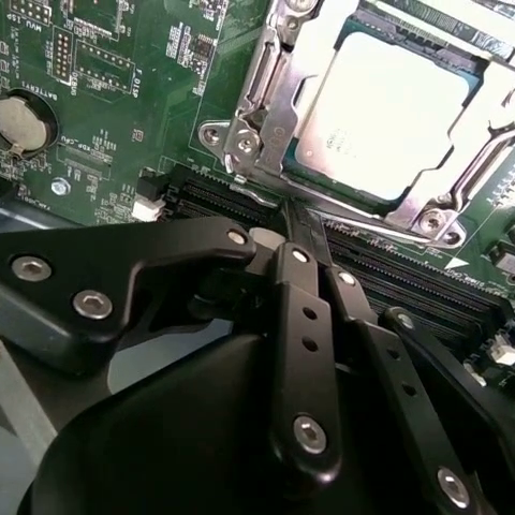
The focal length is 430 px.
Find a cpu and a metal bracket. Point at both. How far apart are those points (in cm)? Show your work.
Cpu: at (395, 107), depth ≈ 12.5 cm
Metal bracket: at (256, 97), depth ≈ 13.2 cm
Gap in the image plane ≈ 4.1 cm
Depth gap = 13.2 - 12.5 = 0.7 cm
Total distance = √(gap in the image plane² + depth gap²) = √(4.1² + 0.7²) = 4.2 cm
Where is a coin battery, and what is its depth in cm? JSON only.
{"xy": [20, 120], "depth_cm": 15.1}
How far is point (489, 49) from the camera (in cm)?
11.7
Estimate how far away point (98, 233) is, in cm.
8.9
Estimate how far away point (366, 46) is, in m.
0.117
